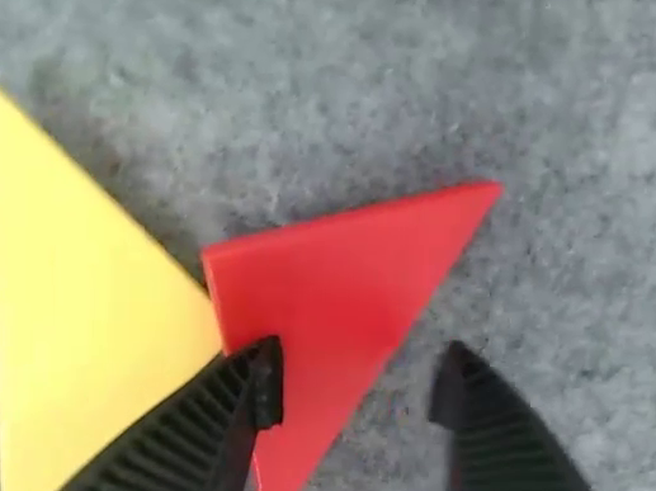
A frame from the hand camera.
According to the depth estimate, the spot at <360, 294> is 5.0 in from the camera.
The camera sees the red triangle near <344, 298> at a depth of 4.9 in.
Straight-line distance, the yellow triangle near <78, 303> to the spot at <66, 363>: 0.5 in.
